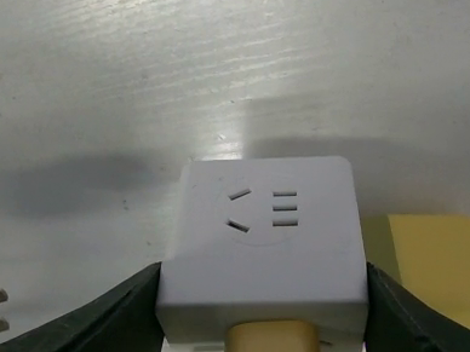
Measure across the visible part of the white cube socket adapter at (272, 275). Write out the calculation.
True size ≈ 5.4 cm
Edges: (161, 280), (364, 272)
Size in pixels = √((364 − 161)² + (280 − 272)²) = 203 px
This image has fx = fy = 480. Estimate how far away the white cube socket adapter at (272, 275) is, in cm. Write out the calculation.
Depth = focal length × true size / size in pixels = 480 × 5.4 / 203 = 12.8 cm
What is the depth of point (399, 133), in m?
0.18
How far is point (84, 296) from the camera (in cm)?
26.2
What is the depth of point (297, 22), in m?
0.17
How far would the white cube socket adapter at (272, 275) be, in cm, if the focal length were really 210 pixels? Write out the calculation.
Depth = focal length × true size / size in pixels = 210 × 5.4 / 203 = 5.6 cm
